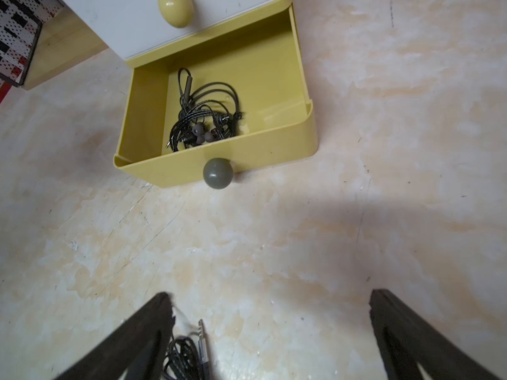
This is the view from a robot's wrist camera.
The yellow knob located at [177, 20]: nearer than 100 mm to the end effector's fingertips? No
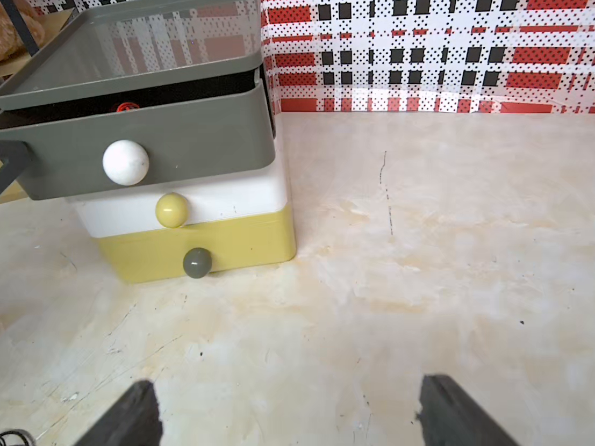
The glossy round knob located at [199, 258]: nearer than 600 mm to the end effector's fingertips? Yes
